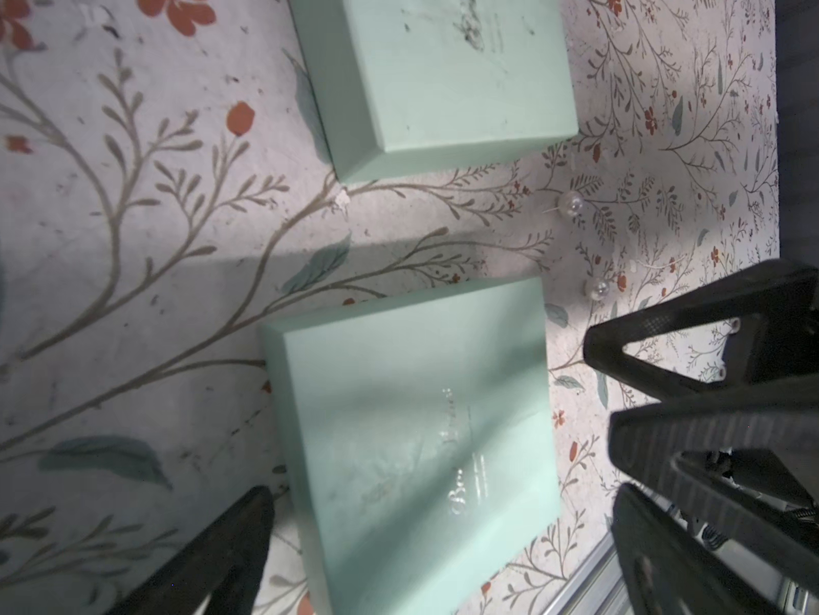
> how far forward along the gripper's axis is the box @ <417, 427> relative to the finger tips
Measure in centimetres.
1.0 cm
